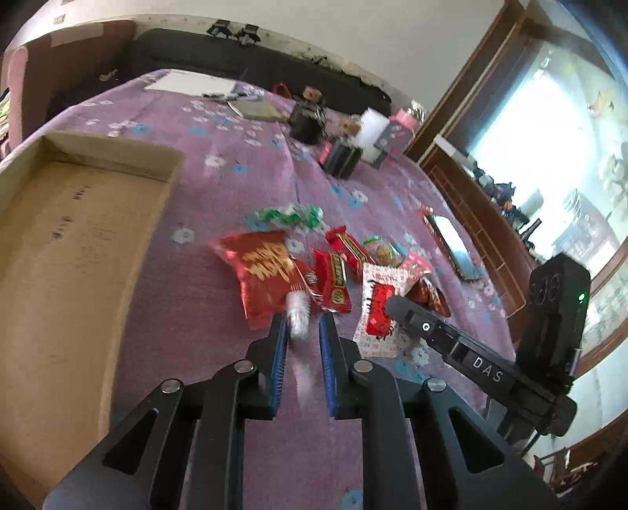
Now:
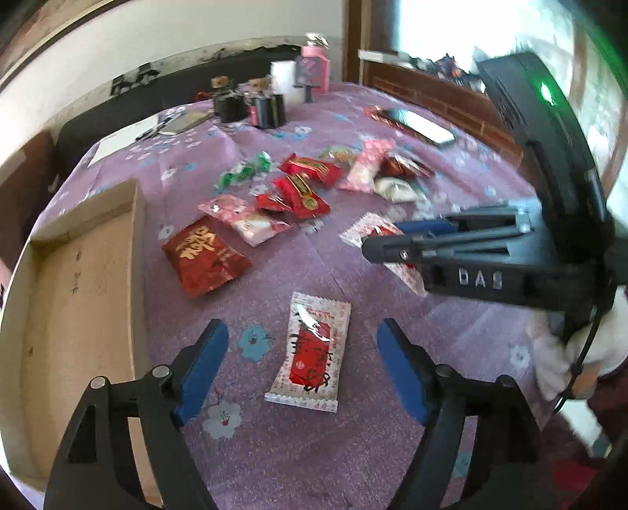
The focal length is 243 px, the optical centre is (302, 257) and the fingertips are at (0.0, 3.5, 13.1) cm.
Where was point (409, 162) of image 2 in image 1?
[435, 292]
